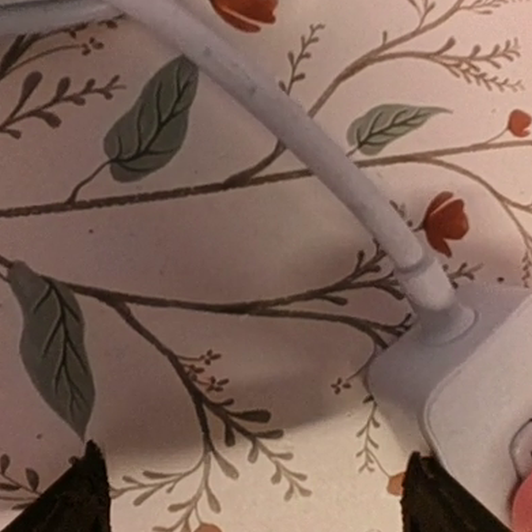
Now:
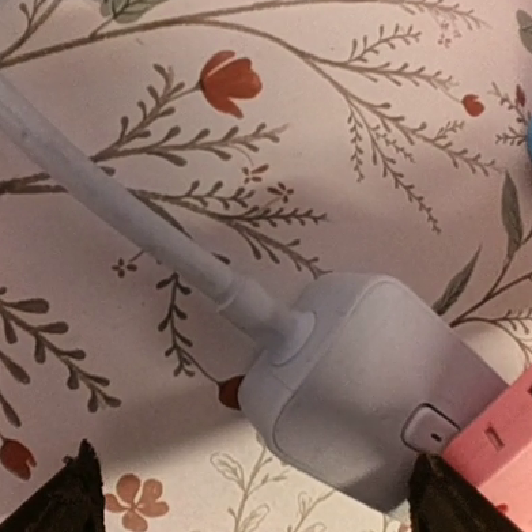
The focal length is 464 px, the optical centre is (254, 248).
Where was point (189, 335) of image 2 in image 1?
[378, 440]
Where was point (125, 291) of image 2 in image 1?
[337, 405]
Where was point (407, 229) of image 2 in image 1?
out of view
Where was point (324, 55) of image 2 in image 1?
[515, 198]
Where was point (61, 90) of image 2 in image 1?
[308, 218]
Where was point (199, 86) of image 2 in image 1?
[423, 225]
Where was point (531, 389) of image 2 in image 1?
moved
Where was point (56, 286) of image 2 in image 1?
[280, 399]
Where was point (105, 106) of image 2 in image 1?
[345, 239]
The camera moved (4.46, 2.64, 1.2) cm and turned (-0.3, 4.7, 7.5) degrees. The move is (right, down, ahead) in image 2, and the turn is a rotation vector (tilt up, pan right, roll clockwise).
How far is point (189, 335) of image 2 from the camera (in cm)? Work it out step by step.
Same point in image 1: (378, 440)
Lens distortion: too large to triangulate
Estimated depth: about 10.4 cm
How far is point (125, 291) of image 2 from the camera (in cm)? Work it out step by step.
Same point in image 1: (337, 405)
Lens distortion: too large to triangulate
Estimated depth: about 9.9 cm
